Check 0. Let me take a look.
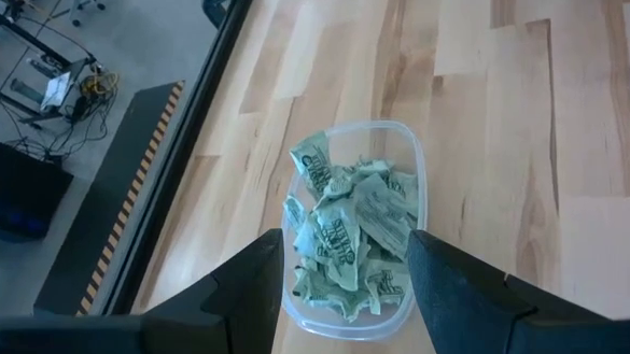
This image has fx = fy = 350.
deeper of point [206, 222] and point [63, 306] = point [63, 306]
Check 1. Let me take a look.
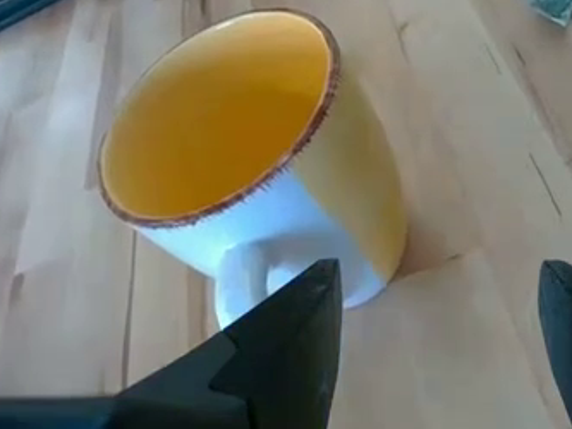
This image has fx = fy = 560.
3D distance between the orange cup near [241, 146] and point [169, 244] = 0.06 m
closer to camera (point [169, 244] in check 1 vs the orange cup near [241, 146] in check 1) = point [169, 244] in check 1
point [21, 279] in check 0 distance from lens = 2.11 m
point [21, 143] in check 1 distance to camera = 0.45 m
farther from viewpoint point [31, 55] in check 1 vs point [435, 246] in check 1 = point [31, 55] in check 1
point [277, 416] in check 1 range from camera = 0.07 m
